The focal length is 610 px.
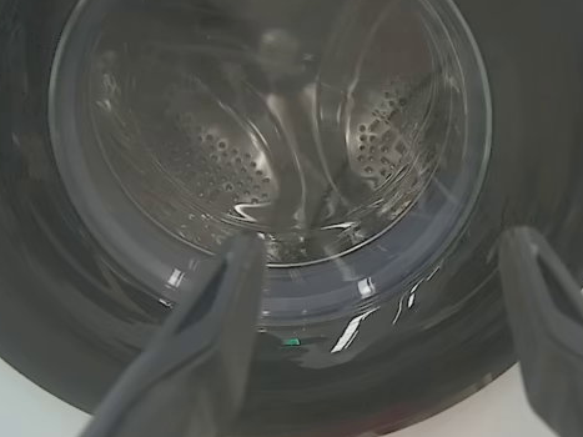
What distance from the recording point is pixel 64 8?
1.229 feet

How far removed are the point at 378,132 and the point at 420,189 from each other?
0.182 ft

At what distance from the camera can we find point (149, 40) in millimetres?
423

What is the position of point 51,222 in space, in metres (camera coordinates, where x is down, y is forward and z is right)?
(0.002, 0.435, -0.158)

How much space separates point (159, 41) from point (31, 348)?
22.3cm

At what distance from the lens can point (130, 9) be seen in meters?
0.40

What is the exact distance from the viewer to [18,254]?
42.4cm

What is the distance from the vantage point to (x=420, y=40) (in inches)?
16.19

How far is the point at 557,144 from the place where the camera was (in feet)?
1.28

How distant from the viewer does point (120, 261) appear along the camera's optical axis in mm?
470

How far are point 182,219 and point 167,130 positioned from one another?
0.234 feet

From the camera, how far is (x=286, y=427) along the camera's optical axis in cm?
48.3

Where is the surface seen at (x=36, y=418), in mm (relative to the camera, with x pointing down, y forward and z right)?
(152, 520, -193)

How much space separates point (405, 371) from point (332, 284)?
0.294 ft

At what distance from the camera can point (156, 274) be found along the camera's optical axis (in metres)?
0.48

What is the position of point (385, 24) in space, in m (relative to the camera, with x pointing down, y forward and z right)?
(-0.135, 0.412, 0.064)

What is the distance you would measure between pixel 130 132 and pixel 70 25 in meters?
0.09

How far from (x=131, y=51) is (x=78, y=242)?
13.6cm
